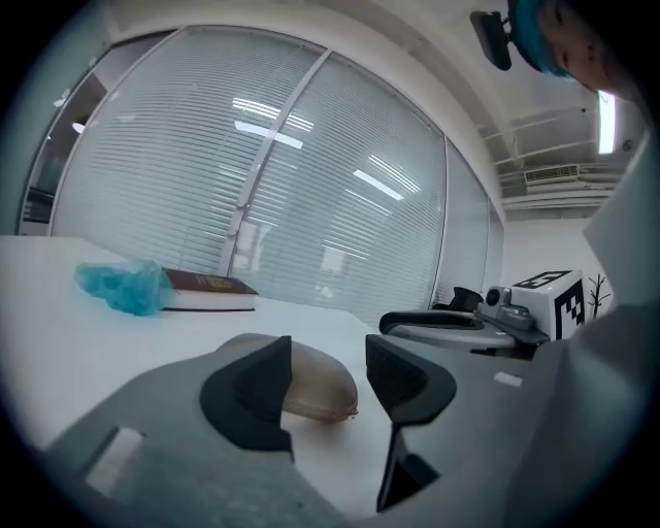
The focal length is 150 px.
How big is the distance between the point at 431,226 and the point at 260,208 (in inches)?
37.56

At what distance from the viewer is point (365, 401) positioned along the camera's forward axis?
0.562ft

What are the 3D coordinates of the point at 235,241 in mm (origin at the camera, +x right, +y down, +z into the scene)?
(-315, -60, 474)

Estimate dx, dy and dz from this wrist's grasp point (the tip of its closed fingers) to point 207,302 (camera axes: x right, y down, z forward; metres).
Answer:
(-0.268, 0.039, 0.167)

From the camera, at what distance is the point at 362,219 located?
26.56 inches

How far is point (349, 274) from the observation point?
66.4 centimetres

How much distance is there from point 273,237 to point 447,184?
1.220m

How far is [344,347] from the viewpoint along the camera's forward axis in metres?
0.330

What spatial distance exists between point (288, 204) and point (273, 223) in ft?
0.294

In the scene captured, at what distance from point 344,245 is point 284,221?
266 millimetres

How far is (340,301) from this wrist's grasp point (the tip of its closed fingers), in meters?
0.560

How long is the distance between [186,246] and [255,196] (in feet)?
0.991

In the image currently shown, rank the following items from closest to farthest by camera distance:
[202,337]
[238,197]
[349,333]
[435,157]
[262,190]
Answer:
[202,337]
[349,333]
[238,197]
[262,190]
[435,157]

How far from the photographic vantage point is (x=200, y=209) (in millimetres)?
431

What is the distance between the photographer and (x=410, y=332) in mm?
93

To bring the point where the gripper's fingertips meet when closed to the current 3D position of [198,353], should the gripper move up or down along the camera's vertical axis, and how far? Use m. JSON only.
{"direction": "down", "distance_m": 0.081}

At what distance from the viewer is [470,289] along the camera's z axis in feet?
3.783

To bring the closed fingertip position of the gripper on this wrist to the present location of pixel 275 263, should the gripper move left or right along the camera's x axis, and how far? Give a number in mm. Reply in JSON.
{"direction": "left", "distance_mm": 203}

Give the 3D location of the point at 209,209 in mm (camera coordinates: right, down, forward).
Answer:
(-411, -172, 444)

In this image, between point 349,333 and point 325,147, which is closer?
point 349,333

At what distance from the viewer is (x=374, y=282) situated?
2.350 ft

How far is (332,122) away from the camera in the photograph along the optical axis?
0.595 m

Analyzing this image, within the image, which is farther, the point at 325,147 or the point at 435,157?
the point at 435,157

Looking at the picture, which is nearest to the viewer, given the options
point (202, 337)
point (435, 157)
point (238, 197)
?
point (202, 337)

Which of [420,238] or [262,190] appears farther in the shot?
[420,238]

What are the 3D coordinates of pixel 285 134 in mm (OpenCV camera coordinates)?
(-181, -514, 522)

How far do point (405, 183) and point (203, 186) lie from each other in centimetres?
94.9
